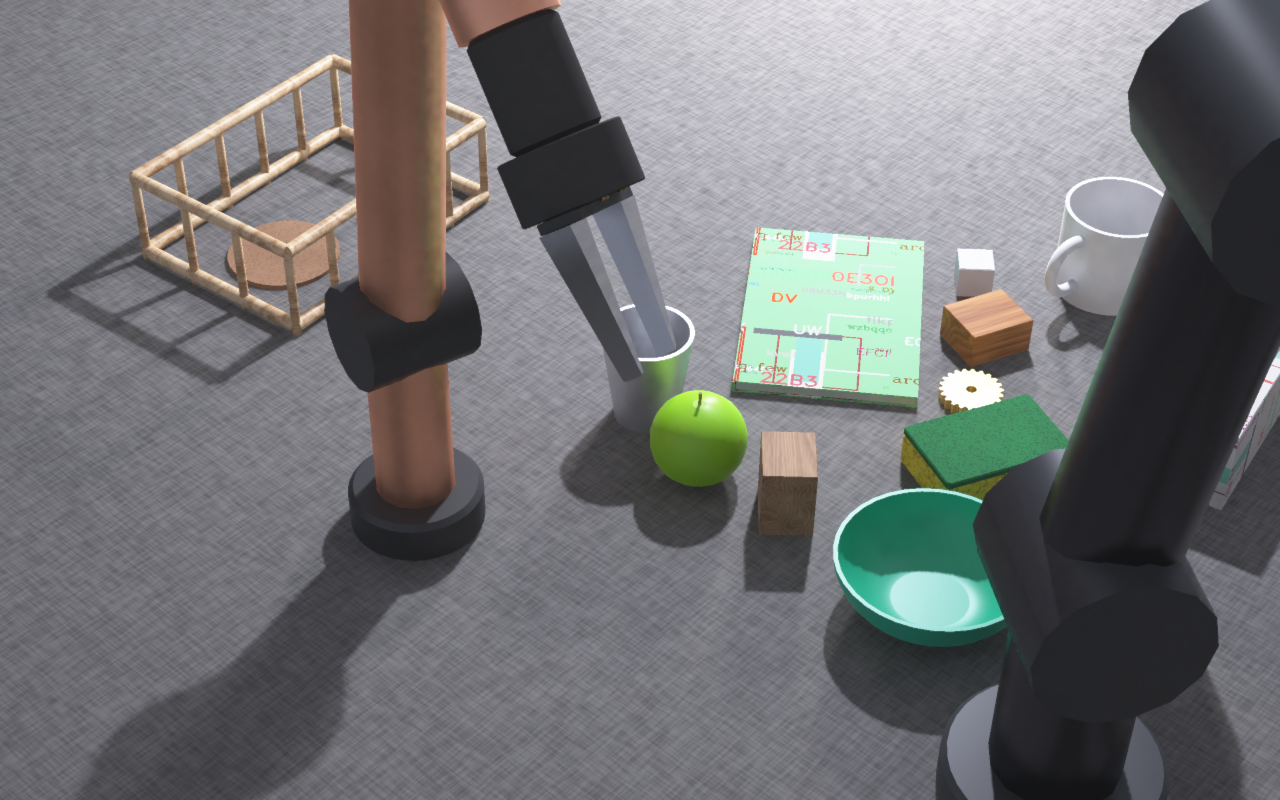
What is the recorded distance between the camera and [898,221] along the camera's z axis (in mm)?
1787

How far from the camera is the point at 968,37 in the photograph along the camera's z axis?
6.669ft

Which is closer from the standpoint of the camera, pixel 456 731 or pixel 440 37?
pixel 440 37

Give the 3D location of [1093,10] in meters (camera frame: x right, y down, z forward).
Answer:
(0.457, -0.393, 2.077)

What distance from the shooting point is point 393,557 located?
1453 millimetres

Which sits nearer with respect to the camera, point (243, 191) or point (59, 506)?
point (59, 506)

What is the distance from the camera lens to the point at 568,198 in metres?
1.030

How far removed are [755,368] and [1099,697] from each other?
52.2 cm

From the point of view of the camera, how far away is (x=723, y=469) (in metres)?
1.490

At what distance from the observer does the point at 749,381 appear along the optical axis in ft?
5.247

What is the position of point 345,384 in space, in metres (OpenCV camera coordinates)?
(-0.230, -0.012, 1.608)

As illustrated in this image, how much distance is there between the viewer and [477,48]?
103.8 centimetres

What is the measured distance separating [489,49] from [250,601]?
53.9cm

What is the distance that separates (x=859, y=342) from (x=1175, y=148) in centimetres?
66.1

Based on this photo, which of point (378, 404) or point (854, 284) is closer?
point (378, 404)

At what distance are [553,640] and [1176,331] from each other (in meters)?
0.532

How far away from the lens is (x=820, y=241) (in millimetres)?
1745
